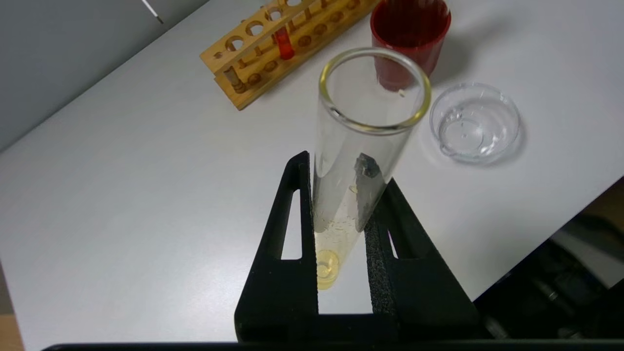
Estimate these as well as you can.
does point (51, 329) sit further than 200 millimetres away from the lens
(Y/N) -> Y
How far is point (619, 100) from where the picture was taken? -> Its depth is about 340 millimetres.
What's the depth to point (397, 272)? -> Around 78 millimetres.
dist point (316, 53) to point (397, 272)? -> I'd say 412 millimetres.
